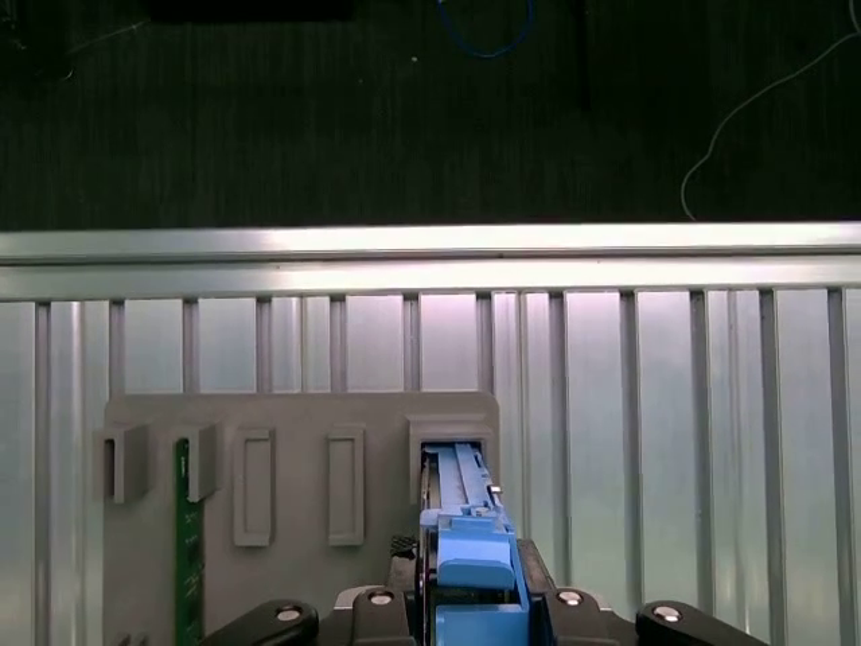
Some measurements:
The grey holder block @ 345,440, length end to end? [mm] Roughly is fine. Just the number.

60

Determine the physical width of the grey holder block @ 345,440. [mm] Roughly is fine. Just the number.

18

Depth estimate for the grey holder block @ 345,440, please. [mm] Roughly is fine. Just the number.

270

From where this photo was taken, how far away is the green memory board? [mm] Roughly is fine. Just the number.

261

